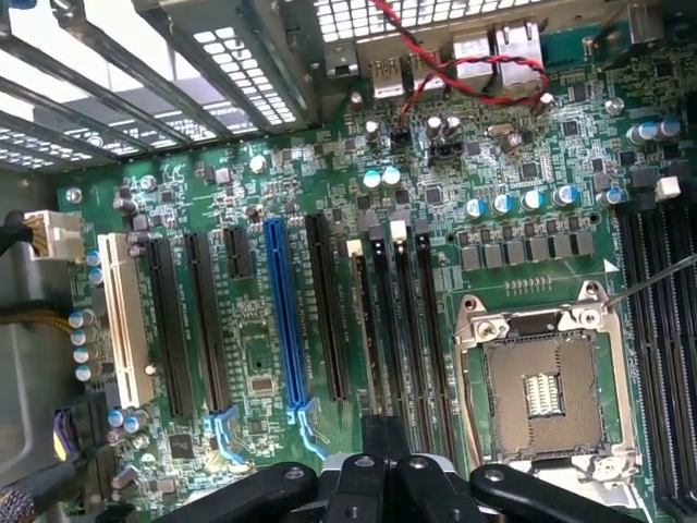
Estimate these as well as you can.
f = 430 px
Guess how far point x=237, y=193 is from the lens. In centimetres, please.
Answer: about 21.7 cm
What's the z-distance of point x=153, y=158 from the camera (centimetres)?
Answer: about 22.0 cm
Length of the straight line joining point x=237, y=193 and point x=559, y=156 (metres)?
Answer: about 0.157 m
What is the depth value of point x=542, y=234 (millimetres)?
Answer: about 202 mm
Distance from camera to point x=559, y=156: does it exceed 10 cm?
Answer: yes
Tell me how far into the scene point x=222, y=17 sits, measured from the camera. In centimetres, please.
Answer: about 11.2 cm
